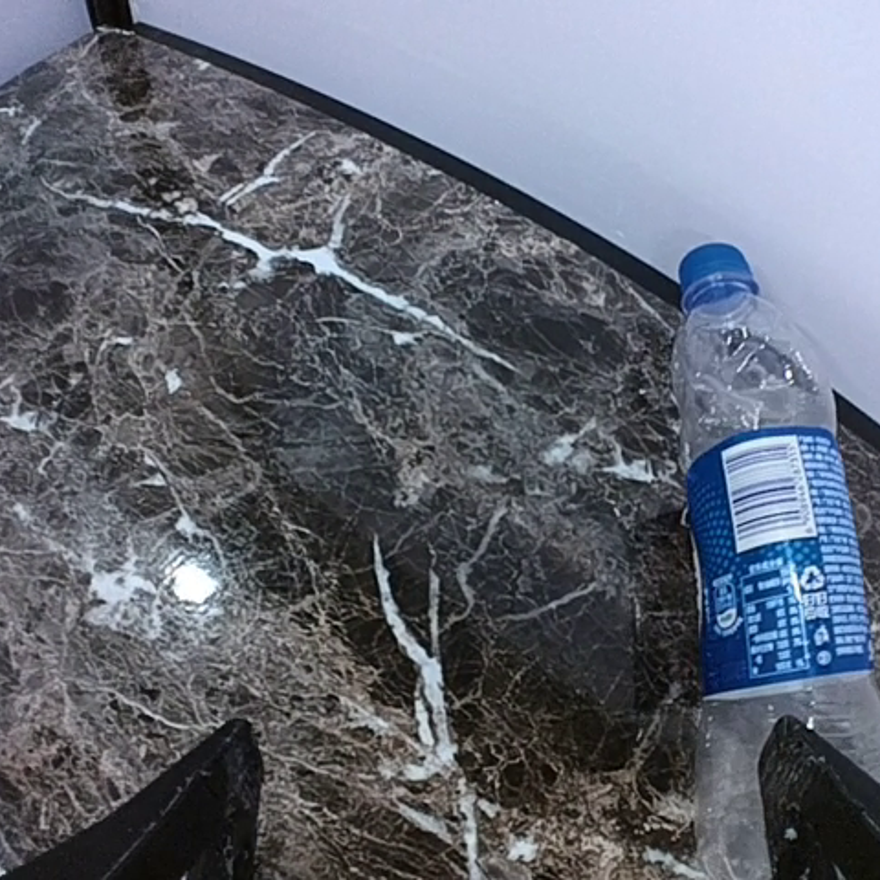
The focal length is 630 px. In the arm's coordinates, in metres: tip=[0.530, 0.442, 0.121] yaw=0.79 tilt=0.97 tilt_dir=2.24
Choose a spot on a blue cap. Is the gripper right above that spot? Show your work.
Blue cap: pixel (712, 261)
Going straight down, the gripper lands at: (456, 763)
Offset right in the picture ≈ 0.101 m
Offset up in the picture ≈ 0.195 m
Picture right, in the arm's axes = (cos(yaw), sin(yaw)) = (cos(0.79), sin(0.79)) = (0.704, 0.710)
Picture up, in the arm's axes = (-sin(yaw), cos(yaw)) = (-0.710, 0.704)
Move = offset right × picture right + offset up × picture up = 0.101 × (0.704, 0.710) + 0.195 × (-0.710, 0.704) = (-0.067, 0.209) m
Target = tip + move = (0.530, 0.442) + (-0.067, 0.209) = (0.463, 0.651) m
Length of the move = √((-0.067)² + 0.209²) = 0.219 m
Lined up (within 0.02 m)? 0.219 ≥ 0.02, so no
